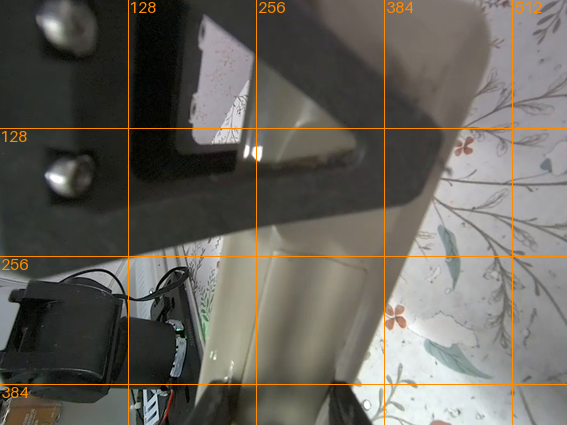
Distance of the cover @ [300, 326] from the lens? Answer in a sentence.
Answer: The cover @ [300, 326] sits about 0.082 m away.
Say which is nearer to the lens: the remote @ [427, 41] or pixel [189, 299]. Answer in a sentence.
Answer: That would be the remote @ [427, 41].
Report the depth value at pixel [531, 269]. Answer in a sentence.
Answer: Its depth is about 0.148 m.
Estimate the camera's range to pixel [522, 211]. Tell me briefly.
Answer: 0.158 m.
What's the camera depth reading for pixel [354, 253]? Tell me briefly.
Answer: Maybe 0.075 m.
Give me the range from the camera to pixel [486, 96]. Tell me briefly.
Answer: Somewhere near 0.192 m.
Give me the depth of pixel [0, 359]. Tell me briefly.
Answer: Somewhere near 0.219 m.
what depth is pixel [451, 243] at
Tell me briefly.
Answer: 0.178 m or so.
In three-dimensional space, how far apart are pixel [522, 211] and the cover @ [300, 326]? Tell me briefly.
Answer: Best guess: 0.140 m.
